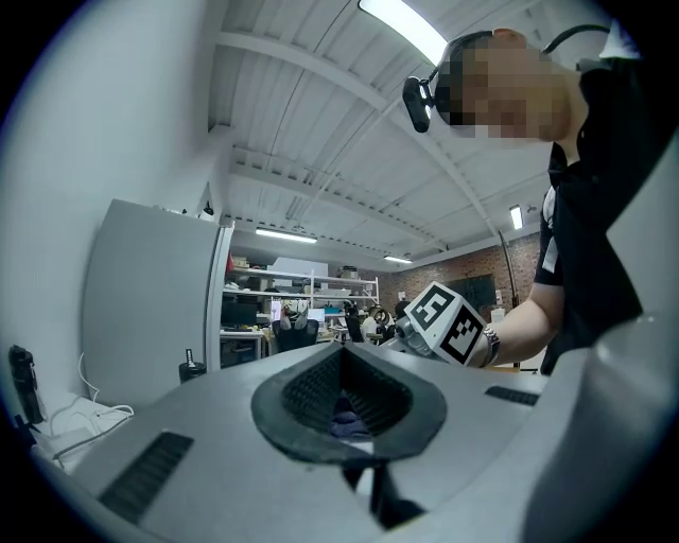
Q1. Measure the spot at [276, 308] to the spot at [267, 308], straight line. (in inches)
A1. Around 17.5 in.

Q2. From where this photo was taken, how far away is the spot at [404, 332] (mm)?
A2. The camera is 194 mm from the spot at [404, 332].

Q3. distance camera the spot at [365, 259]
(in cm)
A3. Somewhere near 490.8 cm.

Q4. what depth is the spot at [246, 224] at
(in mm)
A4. About 3079 mm from the camera.

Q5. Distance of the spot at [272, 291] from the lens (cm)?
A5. 312.9 cm.

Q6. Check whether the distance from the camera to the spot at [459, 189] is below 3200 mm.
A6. yes

